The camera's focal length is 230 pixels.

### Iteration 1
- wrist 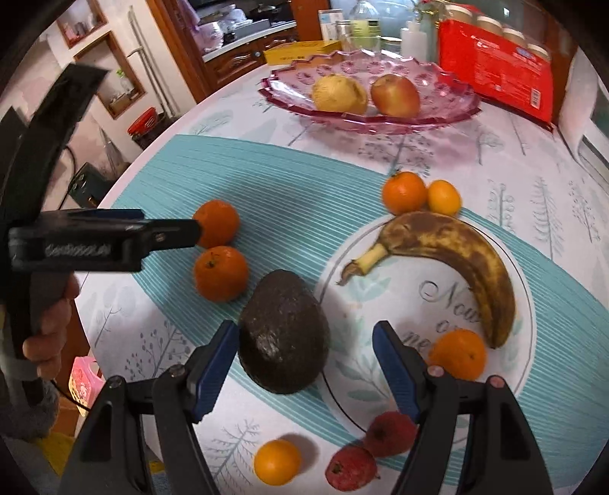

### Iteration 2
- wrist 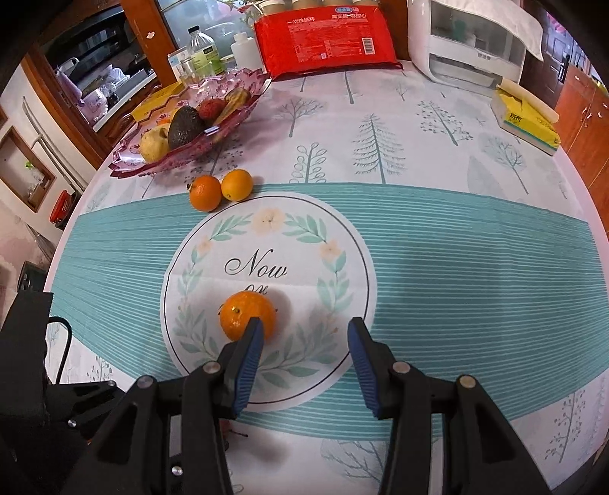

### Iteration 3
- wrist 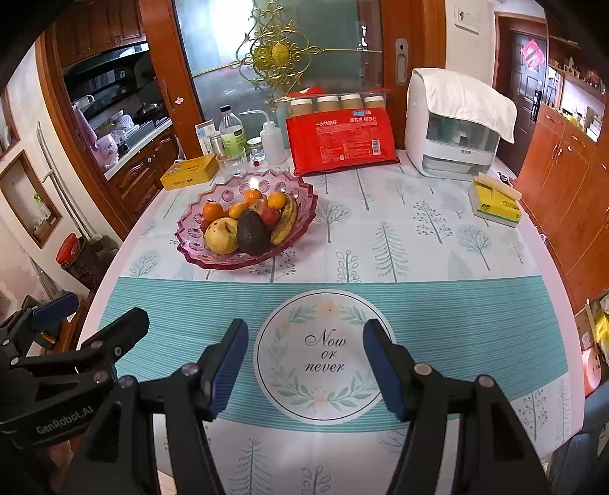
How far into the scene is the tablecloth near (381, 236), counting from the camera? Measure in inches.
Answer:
That's 16.8 inches.
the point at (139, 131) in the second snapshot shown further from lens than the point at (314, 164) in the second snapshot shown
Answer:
yep
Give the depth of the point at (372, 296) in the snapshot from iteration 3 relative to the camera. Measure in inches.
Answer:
It's about 14.0 inches away.
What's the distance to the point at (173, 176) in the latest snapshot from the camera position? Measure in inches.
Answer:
About 24.3 inches.
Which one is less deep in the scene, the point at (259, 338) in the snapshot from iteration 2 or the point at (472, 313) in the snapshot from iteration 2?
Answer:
the point at (259, 338) in the snapshot from iteration 2
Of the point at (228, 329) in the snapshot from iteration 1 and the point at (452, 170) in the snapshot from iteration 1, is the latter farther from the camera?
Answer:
yep
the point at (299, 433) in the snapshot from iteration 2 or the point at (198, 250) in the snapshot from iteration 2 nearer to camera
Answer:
The point at (299, 433) in the snapshot from iteration 2.
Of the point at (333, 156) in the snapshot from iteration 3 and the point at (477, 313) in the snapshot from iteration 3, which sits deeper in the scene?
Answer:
The point at (333, 156) in the snapshot from iteration 3 is the farther one.
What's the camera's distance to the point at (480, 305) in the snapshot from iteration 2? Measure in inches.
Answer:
6.0 inches.
